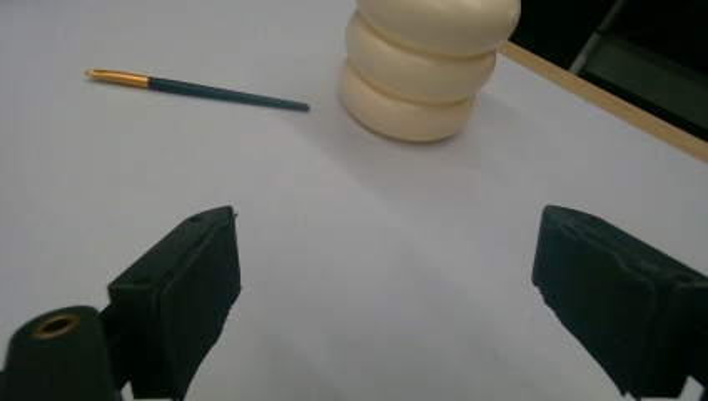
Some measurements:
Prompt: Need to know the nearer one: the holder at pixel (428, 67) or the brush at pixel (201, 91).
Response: the holder

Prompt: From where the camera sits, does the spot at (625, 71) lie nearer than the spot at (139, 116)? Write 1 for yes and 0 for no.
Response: 0

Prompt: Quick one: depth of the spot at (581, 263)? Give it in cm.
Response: approximately 7.8 centimeters

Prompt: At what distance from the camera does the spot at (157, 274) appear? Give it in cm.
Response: approximately 6.4 centimeters

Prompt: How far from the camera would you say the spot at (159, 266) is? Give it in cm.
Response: approximately 6.7 centimeters

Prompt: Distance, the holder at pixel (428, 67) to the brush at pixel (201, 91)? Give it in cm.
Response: approximately 15.3 centimeters

